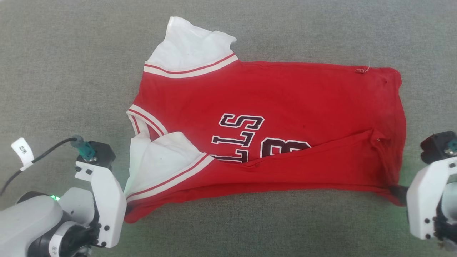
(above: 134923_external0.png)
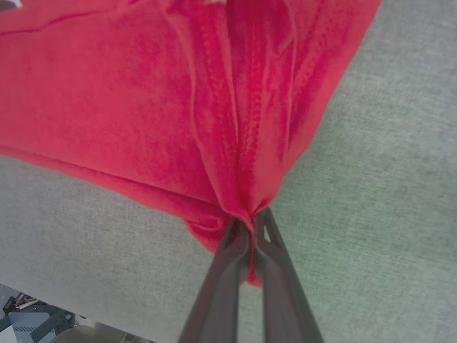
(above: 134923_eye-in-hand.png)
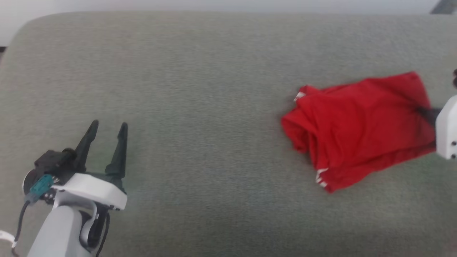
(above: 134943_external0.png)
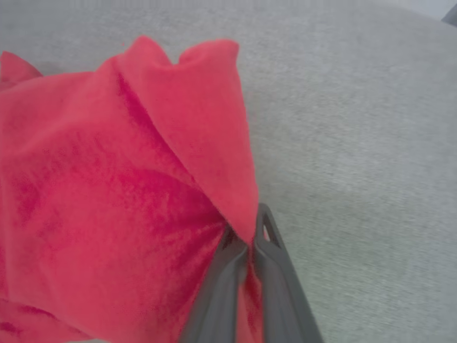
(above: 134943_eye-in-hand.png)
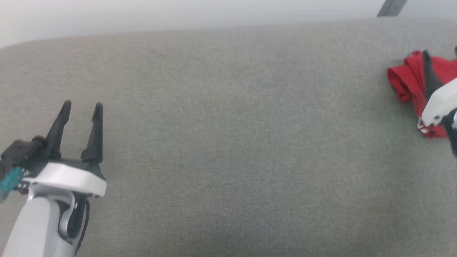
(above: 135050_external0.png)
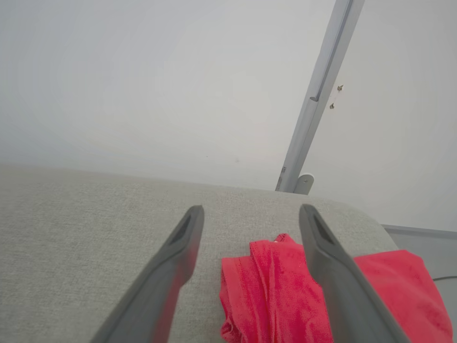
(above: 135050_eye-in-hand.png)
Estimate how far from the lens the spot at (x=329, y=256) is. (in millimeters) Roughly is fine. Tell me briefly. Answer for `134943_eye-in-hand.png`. The spot at (x=329, y=256) sits 153 mm from the camera.
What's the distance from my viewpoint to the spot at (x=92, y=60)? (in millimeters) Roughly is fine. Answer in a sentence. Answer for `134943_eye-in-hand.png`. From where the picture was taken, the spot at (x=92, y=60) is about 182 mm away.
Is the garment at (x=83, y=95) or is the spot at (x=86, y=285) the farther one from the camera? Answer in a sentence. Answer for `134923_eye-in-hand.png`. Of the garment at (x=83, y=95) and the spot at (x=86, y=285), the more distant from the viewpoint is the spot at (x=86, y=285).
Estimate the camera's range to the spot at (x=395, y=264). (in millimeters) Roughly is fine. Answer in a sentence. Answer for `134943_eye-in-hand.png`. Measured from the camera, the spot at (x=395, y=264) is 152 mm away.
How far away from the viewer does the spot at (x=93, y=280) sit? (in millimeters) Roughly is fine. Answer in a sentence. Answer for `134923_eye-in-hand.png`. The distance between the camera and the spot at (x=93, y=280) comes out to 144 mm.
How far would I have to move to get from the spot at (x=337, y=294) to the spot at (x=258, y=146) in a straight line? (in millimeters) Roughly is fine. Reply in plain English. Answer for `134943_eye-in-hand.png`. Straight-line distance, the spot at (x=337, y=294) to the spot at (x=258, y=146): 112 mm.
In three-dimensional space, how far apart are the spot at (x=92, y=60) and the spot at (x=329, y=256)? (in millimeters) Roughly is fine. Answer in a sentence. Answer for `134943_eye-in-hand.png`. Taking depth into account, the spot at (x=92, y=60) and the spot at (x=329, y=256) are 223 mm apart.
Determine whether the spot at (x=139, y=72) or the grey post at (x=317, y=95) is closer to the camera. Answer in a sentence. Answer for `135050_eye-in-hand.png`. Between the spot at (x=139, y=72) and the grey post at (x=317, y=95), the one that comes first in depth is the spot at (x=139, y=72).
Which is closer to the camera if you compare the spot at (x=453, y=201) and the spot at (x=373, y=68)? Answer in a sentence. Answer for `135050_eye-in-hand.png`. Looking at the spot at (x=453, y=201) and the spot at (x=373, y=68), what sits nearer the lens is the spot at (x=373, y=68).
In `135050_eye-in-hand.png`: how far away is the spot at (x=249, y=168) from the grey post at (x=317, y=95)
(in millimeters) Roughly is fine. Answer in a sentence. The straight-line distance between the grey post at (x=317, y=95) and the spot at (x=249, y=168) is 216 mm.
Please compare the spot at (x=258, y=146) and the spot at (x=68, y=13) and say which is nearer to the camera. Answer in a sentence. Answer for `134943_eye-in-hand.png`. Depth-wise, of the spot at (x=258, y=146) and the spot at (x=68, y=13), the nearer is the spot at (x=258, y=146).
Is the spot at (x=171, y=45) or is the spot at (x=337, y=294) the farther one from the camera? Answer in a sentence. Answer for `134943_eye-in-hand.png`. Between the spot at (x=171, y=45) and the spot at (x=337, y=294), the more distant from the lens is the spot at (x=171, y=45).
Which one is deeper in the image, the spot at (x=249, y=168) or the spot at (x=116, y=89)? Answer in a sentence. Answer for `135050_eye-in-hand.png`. Depth comparison of the spot at (x=116, y=89) and the spot at (x=249, y=168): the farther is the spot at (x=249, y=168).
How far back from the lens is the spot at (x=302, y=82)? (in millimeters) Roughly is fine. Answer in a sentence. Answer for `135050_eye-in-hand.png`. From where the picture was taken, the spot at (x=302, y=82) is about 421 mm away.
